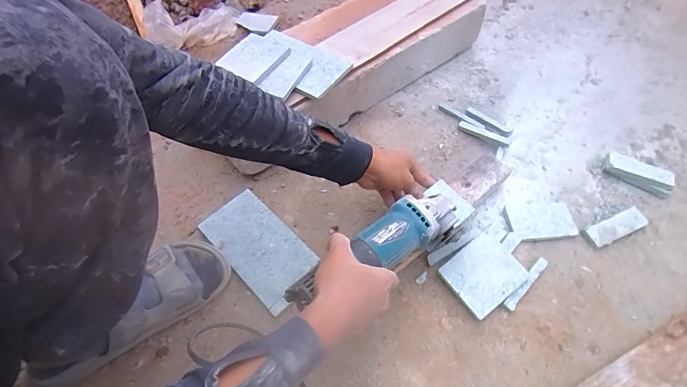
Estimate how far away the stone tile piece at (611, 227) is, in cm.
55.9
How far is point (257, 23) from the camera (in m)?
0.895
